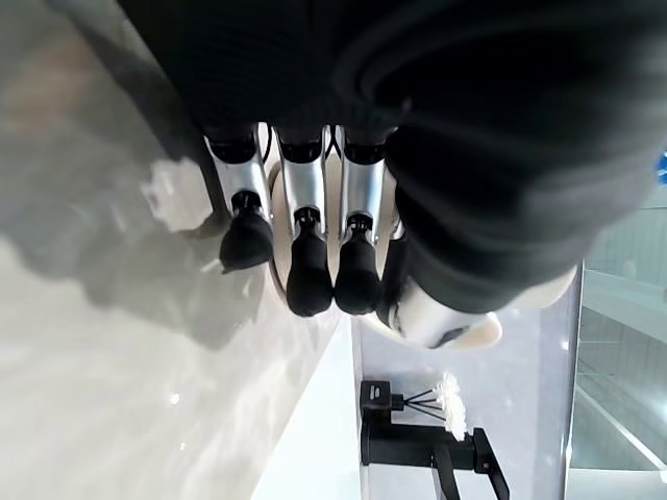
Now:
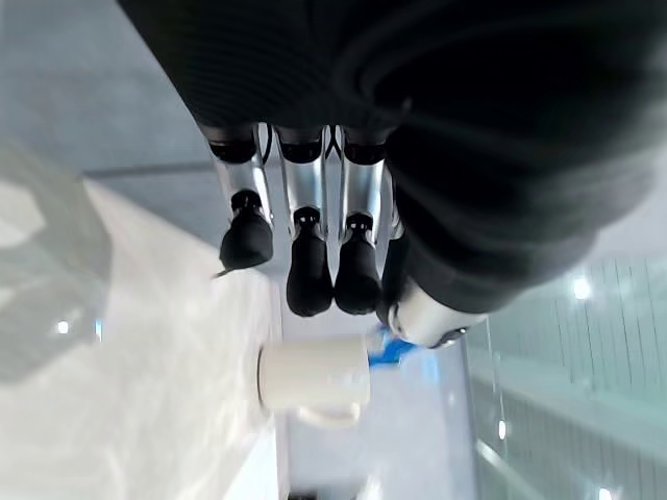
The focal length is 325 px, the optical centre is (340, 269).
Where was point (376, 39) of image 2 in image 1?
on the gripper
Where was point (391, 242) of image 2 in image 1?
on the gripper
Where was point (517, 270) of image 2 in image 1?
on the gripper
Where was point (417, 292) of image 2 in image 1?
on the gripper
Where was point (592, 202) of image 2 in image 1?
on the gripper
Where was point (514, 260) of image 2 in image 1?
on the gripper
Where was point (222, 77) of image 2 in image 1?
on the gripper
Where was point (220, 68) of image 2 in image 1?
on the gripper
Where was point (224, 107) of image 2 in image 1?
on the gripper
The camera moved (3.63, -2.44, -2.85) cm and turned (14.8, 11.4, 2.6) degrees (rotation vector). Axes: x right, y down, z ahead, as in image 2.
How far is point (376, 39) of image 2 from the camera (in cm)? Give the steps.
Same point in image 1: it moves with the camera, so can't triangulate
Depth by eye ≈ 5.2 cm
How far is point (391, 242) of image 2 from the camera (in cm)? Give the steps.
Same point in image 1: it moves with the camera, so can't triangulate
Depth by eye ≈ 10.8 cm
